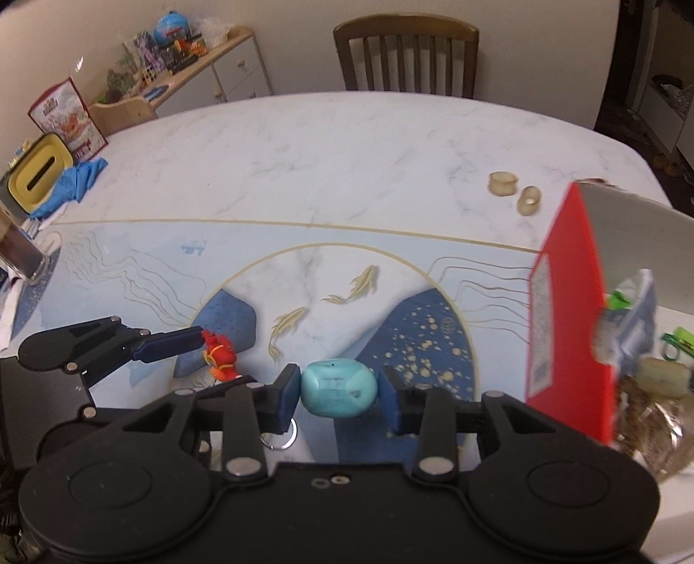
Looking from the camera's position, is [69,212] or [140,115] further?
[140,115]

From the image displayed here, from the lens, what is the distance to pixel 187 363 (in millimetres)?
256

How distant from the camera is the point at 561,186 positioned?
0.311 m

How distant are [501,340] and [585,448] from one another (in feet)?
0.623

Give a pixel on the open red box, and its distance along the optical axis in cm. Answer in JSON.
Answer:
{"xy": [567, 304], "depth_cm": 16.1}

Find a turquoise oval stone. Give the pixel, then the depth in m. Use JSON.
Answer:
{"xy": [338, 387], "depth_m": 0.120}

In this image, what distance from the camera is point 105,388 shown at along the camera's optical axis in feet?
0.825

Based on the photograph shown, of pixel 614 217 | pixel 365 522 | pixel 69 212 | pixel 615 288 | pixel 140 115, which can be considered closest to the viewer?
pixel 365 522

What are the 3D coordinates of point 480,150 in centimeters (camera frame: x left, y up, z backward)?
(-16.5, 16.4, -35.7)

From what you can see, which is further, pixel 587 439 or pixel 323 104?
pixel 323 104

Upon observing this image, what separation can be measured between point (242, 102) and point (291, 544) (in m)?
0.653

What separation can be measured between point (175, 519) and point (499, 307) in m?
0.258

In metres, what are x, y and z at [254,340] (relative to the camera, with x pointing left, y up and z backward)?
(0.076, -0.048, -0.260)

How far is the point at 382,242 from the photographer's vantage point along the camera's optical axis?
0.975 ft

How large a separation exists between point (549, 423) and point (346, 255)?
0.241m

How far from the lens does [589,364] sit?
0.121 m

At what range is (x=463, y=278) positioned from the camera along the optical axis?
26.5cm

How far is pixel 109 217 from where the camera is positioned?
41.2cm

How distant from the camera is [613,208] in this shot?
0.540 ft
